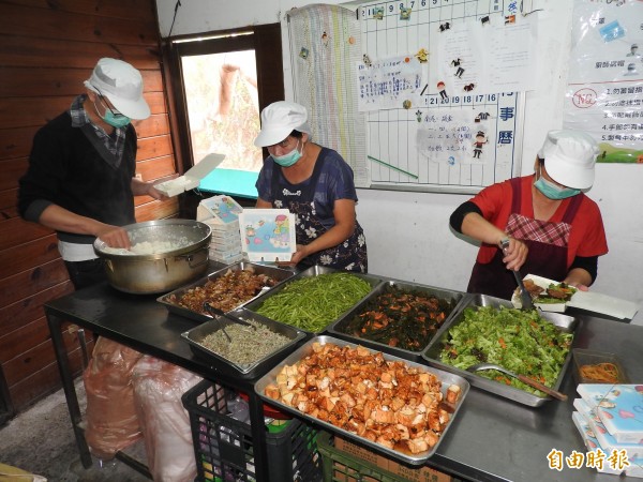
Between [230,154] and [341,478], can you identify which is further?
[230,154]

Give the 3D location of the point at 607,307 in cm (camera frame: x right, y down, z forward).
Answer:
(132, 31, 204)

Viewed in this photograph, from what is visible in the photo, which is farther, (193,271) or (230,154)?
(230,154)

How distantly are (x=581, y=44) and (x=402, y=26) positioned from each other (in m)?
1.19

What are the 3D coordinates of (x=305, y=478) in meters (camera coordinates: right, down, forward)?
(-0.08, 1.18, 2.20)

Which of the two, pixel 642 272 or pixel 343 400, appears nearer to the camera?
pixel 343 400

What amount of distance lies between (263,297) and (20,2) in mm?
2875

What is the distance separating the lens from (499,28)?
2895 millimetres

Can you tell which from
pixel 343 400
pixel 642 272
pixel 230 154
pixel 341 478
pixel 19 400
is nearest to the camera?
pixel 343 400

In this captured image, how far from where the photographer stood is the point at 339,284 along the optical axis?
8.16 feet

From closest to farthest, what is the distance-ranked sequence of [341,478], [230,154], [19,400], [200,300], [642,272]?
[341,478] < [200,300] < [642,272] < [19,400] < [230,154]

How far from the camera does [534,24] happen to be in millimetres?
2791

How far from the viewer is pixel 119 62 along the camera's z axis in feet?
8.80

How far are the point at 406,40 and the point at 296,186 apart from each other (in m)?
1.38

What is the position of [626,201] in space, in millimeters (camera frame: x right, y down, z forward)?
(1948, -250, 2822)

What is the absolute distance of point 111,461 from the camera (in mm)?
2998

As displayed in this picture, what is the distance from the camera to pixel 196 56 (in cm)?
440

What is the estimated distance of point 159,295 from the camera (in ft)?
8.56

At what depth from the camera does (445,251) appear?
3.56 meters

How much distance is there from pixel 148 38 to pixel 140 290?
119 inches

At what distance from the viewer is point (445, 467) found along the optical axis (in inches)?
54.5

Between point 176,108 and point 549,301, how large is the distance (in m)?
4.03

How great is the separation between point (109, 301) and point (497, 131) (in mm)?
2739
